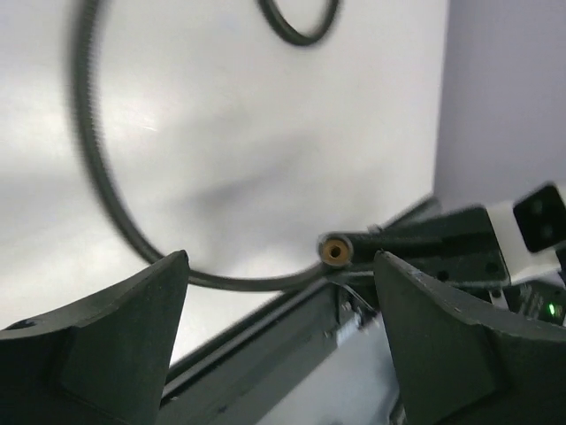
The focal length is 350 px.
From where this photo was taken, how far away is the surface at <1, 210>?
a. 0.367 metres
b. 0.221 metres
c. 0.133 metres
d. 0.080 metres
b.
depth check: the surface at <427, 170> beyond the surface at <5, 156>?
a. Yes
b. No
a.
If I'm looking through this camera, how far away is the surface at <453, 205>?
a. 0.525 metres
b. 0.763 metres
b.
